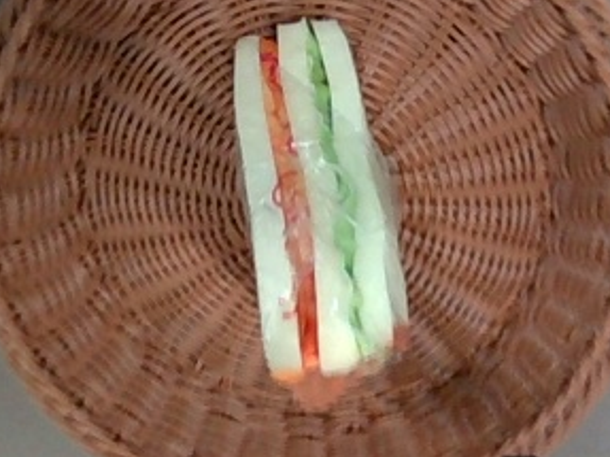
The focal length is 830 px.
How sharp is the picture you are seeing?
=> Rather soft and low-resolution.
Could you estimate how far the basket at x=109, y=381 is from the camera, in centimeters?
=> 39.2 cm
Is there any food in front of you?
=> Yes, there is a wrapped sandwich in view.
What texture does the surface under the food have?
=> It has a woven wicker texture with strands radiating outward.
camera to the sandwich at x=317, y=205 distance pls
Measure in centimeters.
=> 30.9 cm
